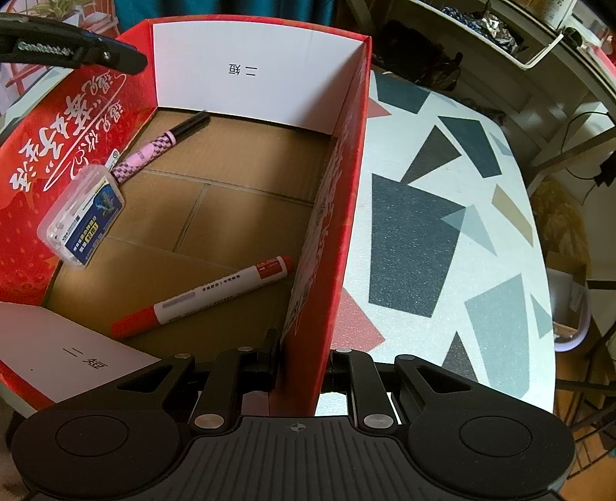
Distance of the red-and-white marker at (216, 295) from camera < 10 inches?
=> yep
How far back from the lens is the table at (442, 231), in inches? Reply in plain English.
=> 10.1 inches or so.
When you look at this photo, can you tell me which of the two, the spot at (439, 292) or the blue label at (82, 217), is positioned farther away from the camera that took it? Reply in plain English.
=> The farther one is the spot at (439, 292).
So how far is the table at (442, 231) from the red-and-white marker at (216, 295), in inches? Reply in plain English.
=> That's roughly 8.6 inches.
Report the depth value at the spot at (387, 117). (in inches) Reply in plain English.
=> Its depth is about 12.8 inches.
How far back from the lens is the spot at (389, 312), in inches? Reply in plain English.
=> It's about 8.4 inches away.
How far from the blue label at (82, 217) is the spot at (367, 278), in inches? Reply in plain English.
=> 9.0 inches or so.
